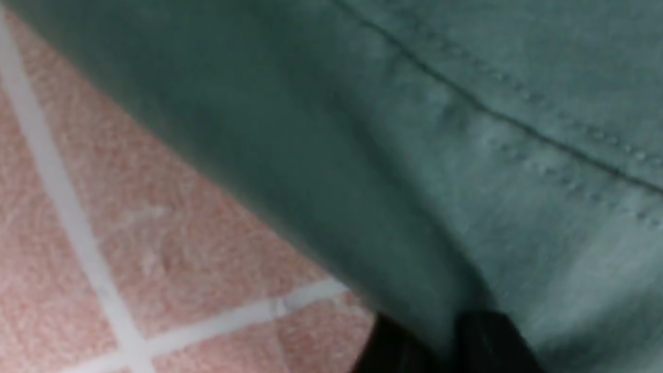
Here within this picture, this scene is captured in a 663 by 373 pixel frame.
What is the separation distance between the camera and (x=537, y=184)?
11.2 cm

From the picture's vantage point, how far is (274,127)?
0.356 feet

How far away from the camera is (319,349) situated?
0.406 ft

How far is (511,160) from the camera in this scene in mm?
111

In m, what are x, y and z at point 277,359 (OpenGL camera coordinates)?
(-0.007, -0.024, -0.123)

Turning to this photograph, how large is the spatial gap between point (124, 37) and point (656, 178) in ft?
0.235

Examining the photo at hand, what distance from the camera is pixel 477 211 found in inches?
4.45

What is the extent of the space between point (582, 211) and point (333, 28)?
42 mm

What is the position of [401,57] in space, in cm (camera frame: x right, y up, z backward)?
(0.9, 1.6, -10.7)

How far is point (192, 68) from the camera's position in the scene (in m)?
0.106

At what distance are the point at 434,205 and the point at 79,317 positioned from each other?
0.048 meters

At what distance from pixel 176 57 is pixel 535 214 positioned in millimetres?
50

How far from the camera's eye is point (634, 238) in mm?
117

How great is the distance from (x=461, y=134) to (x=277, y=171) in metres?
0.024

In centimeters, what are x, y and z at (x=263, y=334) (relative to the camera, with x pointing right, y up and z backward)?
(-0.9, -2.0, -12.2)

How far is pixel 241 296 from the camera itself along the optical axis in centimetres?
11.9

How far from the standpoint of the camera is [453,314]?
112 millimetres
